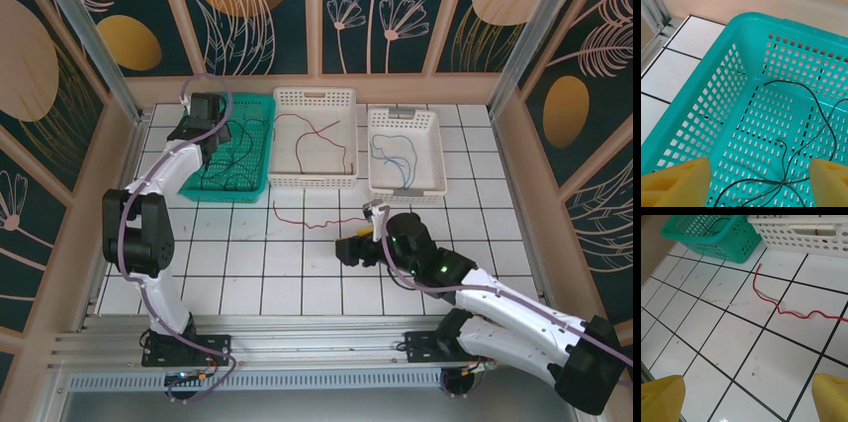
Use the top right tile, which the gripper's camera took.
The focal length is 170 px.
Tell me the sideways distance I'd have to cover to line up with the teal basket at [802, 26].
0.055 m to the right
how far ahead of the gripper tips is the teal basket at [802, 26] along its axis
0.171 m
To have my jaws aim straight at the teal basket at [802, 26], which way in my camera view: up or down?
Up
